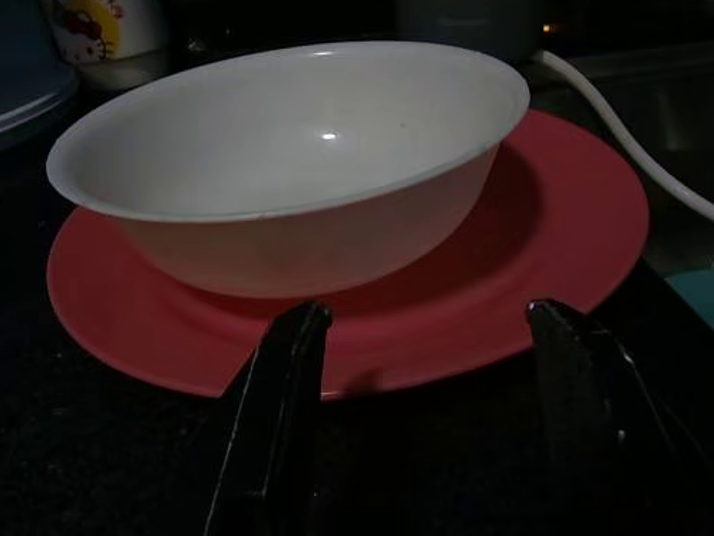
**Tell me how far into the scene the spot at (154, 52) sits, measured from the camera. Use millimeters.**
452 millimeters

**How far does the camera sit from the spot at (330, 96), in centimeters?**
25.8 centimeters

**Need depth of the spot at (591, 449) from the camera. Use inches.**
3.1 inches

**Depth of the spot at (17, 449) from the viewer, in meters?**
0.164 meters

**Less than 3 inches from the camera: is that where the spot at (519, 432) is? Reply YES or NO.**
NO

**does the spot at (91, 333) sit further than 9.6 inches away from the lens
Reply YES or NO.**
NO

